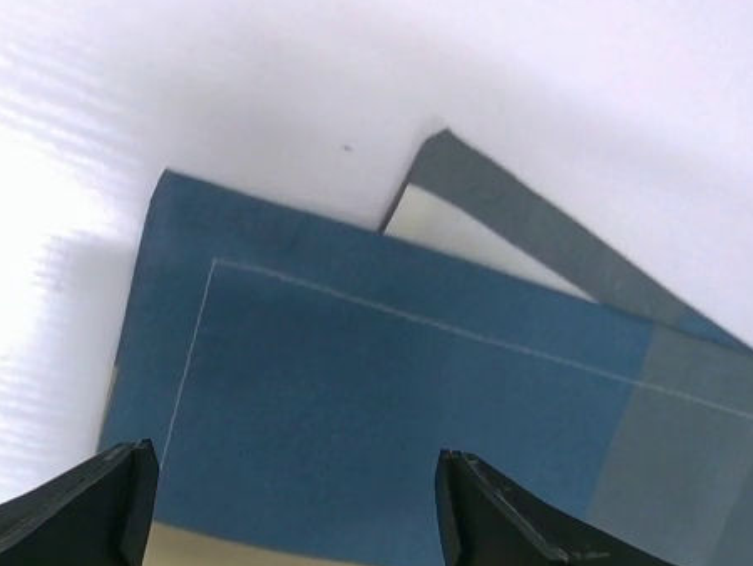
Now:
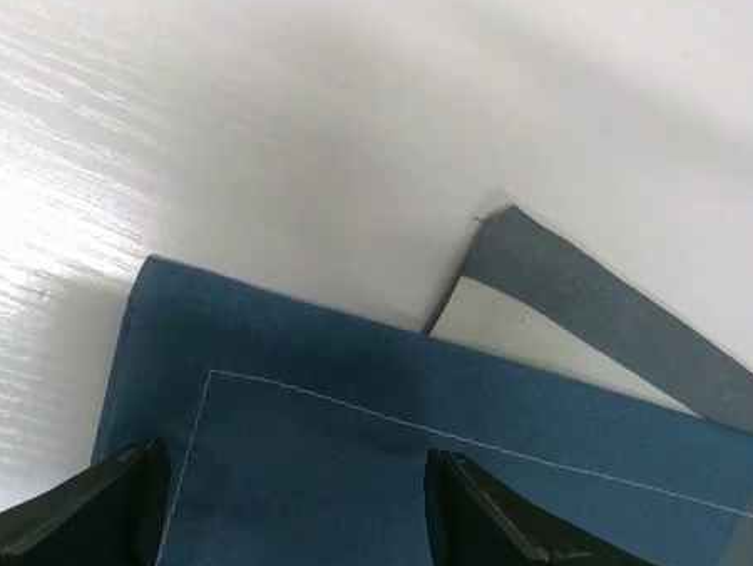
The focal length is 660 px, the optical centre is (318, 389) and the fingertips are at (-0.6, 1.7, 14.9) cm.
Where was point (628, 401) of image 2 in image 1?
[543, 290]
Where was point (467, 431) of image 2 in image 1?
[415, 309]
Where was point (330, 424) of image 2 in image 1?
[306, 305]
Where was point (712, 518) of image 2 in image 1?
[611, 386]
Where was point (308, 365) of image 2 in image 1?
[290, 256]
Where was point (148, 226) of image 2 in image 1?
[144, 178]
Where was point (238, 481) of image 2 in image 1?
[236, 350]
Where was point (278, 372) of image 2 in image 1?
[266, 260]
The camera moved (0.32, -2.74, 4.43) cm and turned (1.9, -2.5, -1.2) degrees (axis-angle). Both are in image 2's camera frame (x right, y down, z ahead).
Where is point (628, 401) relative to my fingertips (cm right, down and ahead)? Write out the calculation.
Match in image 1: (543, 290)
Lens distortion: small
Corrected for the turn = (543, 290) rotated by (-1.9, 2.5, 1.2) degrees = (576, 316)
Disparity in y = 316 - 401 = -85 px
Pixels from centre = 316 - 389 = -73 px
Depth = (focal length * move down - pixels from centre * move ahead) / disparity = (660 * (-2.74) - (-73) * 4.43) / (-85) = (-1808.4 - (-323.39)) / (-85) = -1485.01 / (-85) = 17.5 cm
Right of the camera = (x - centre x) * depth / focal length = (628 - 318) * 17.5 / 660 = 8.2 cm
Down from the camera = (y - centre y) * depth / focal length = (401 - 389) * 17.5 / 660 = 0.3 cm
Offset = (right, down, depth) - fingertips = (8.2, 0.3, 17.5) - (-0.6, 1.7, 14.9) = (8.8, -1.4, 2.6) cm
Between the fingers? no
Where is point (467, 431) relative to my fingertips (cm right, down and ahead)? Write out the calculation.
Match in image 1: (415, 309)
Lens distortion: small
Corrected for the turn = (415, 309) rotated by (-1.9, 2.5, 1.2) degrees = (446, 333)
Disparity in y = 333 - 431 = -98 px
Pixels from centre = 333 - 389 = -56 px
Depth = (focal length * move down - pixels from centre * move ahead) / disparity = (660 * (-2.74) - (-56) * 4.43) / (-98) = (-1808.4 - (-248.08)) / (-98) = -1560.32 / (-98) = 15.9 cm
Right of the camera = (x - centre x) * depth / focal length = (467 - 318) * 15.9 / 660 = 3.6 cm
Down from the camera = (y - centre y) * depth / focal length = (431 - 389) * 15.9 / 660 = 1.0 cm
Offset = (right, down, depth) - fingertips = (3.6, 1.0, 15.9) - (-0.6, 1.7, 14.9) = (4.2, -0.7, 1.0) cm
Between the fingers? maybe
